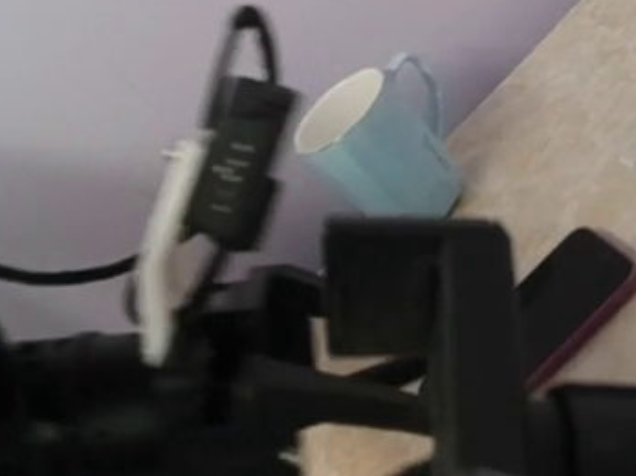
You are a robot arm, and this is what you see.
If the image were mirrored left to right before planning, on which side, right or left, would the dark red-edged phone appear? left
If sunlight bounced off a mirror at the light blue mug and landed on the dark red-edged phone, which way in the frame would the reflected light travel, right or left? right
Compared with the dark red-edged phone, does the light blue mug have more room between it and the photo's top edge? no
